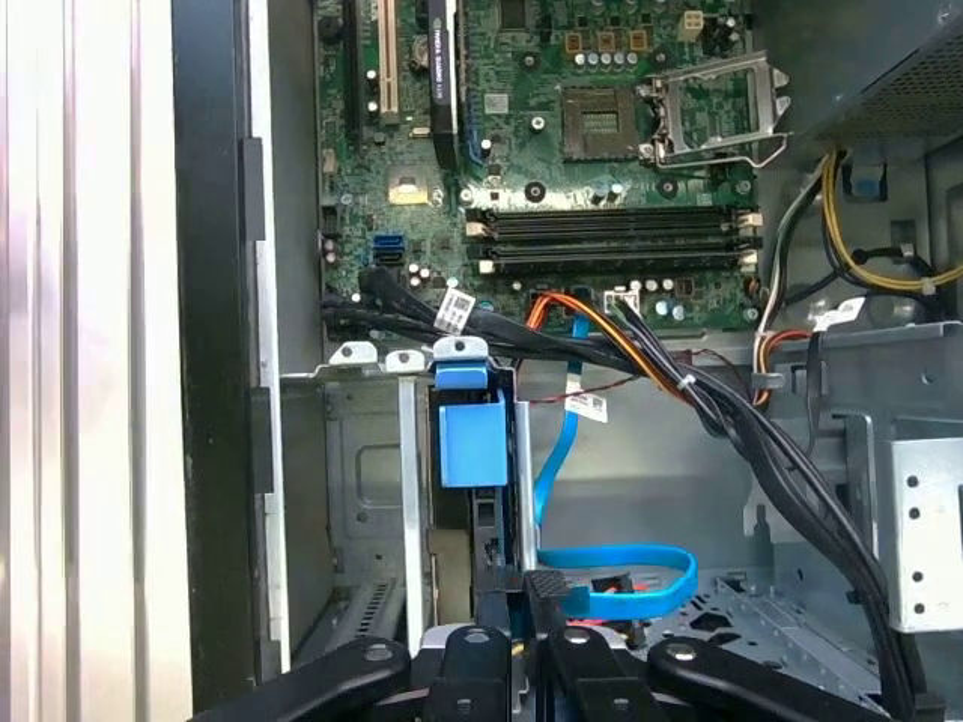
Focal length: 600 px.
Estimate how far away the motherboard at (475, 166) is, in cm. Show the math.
True size ≈ 24.3 cm
Endpoints: (319, 166), (753, 166)
Size in the image = 753 − 319 = 434 px
Distance from the camera = focal length × true size ÷ size in the image = 600 × 24.3 ÷ 434 = 33.6 cm
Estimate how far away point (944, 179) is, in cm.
33.6
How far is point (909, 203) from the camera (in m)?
0.35
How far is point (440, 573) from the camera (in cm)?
19.9
